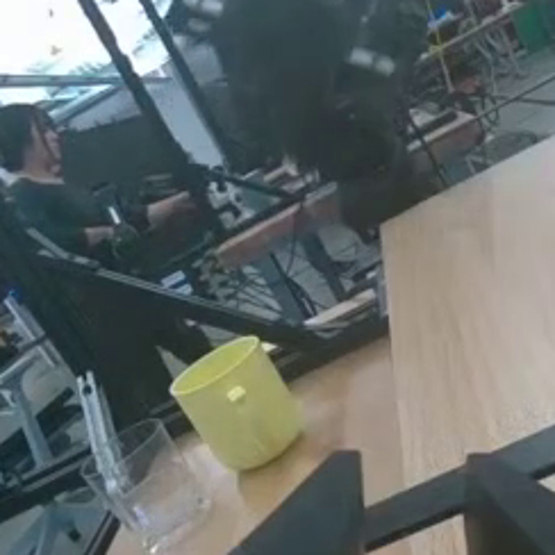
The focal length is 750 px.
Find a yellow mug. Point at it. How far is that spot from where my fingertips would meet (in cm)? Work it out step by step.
Where the fingertips would meet: at (426, 501), depth ~ 10.9 cm
Yellow mug: at (230, 392), depth ~ 59.0 cm
Ahead = object depth - fingertip depth = 59.0 - 10.9 = 48.1 cm
Right of the fingertips ~ -10.8 cm
Down from the fingertips ~ -0.4 cm
Distance = sqrt(ahead**2 + right**2 + down**2) = sqrt(48.1**2 + (-10.8)**2 + (-0.4)**2) = 49.3 cm
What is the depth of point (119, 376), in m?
0.81
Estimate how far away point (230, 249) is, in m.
2.02
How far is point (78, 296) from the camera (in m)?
0.77
